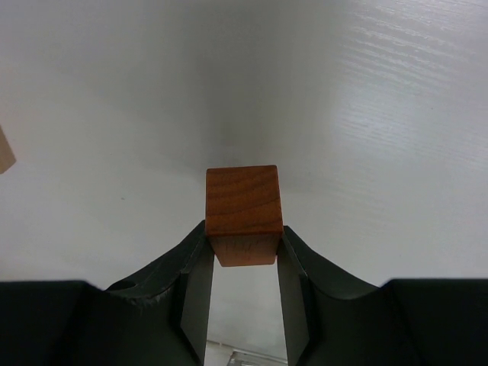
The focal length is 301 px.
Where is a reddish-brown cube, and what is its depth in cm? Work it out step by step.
Position in the image: (242, 213)
Edge pixels: (205, 218), (281, 214)
Size in pixels = sqrt((281 - 205)^2 + (218 - 214)^2) = 76 px
True size ≈ 3.0 cm
Distance from the camera = focal length * true size / size in pixels = 301 * 3.0 / 76 = 11.9 cm
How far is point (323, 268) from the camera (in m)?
0.087
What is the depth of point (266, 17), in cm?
12.0
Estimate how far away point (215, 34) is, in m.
0.128
